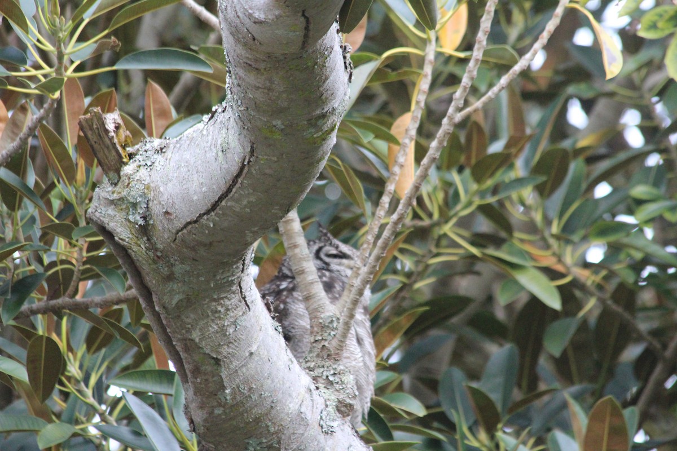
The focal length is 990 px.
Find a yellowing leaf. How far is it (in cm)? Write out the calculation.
Position in the image: (407, 159)
Edges: (400, 115), (403, 197)
Size in pixels = sqrt((403 - 400)^2 + (197 - 115)^2) = 82 px
Physical size ≈ 17.0 cm
Depth = focal length * physical size / size in pixels = 990 * 17.0 / 82 = 205.2 cm
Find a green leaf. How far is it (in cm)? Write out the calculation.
Position in the image: (163, 60)
Edges: (119, 60), (209, 63)
Size in pixels = sqrt((209 - 119)^2 + (63 - 60)^2) = 90 px
Physical size ≈ 17.7 cm
Depth = focal length * physical size / size in pixels = 990 * 17.7 / 90 = 194.7 cm
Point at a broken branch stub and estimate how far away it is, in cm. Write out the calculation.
Position in the image: (107, 141)
Edges: (95, 107), (119, 180)
Size in pixels = sqrt((119 - 95)^2 + (180 - 107)^2) = 77 px
Physical size ≈ 11.7 cm
Depth = focal length * physical size / size in pixels = 990 * 11.7 / 77 = 150.4 cm
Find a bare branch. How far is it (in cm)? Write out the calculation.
Position in the image: (393, 176)
Edges: (342, 309), (434, 36)
Size in pixels = sqrt((434 - 342)^2 + (309 - 36)^2) = 288 px
Physical size ≈ 54.7 cm
Depth = focal length * physical size / size in pixels = 990 * 54.7 / 288 = 188.0 cm
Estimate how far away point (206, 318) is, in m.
1.54
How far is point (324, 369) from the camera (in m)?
1.84
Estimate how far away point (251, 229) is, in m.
1.42
